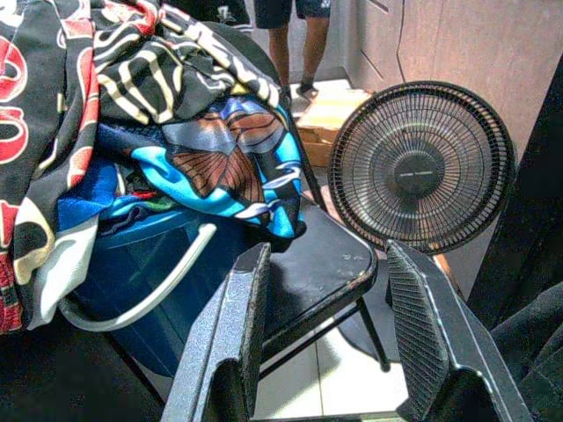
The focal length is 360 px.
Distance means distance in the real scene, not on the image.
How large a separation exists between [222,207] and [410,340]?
0.235 meters

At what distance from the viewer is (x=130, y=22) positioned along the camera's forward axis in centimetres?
30.0

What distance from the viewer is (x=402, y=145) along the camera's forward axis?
67.9 centimetres

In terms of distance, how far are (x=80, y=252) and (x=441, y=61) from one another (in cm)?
90.0

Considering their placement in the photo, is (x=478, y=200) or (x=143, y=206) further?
(x=478, y=200)

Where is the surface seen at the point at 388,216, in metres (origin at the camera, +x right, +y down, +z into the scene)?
(0.203, 0.012, 0.715)

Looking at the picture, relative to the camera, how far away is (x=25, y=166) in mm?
246

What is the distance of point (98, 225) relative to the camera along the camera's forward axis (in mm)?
272

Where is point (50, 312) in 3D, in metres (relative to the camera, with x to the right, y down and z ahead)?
(-0.176, 0.076, 0.270)

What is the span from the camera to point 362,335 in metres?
0.887

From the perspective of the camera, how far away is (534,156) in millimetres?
516

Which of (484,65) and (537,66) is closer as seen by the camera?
(537,66)

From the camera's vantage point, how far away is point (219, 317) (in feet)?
0.249

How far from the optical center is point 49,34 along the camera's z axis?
27.7cm

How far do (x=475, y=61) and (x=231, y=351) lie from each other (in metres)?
0.841

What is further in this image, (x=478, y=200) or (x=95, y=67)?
(x=478, y=200)

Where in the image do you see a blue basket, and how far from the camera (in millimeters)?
(166, 281), 313 millimeters
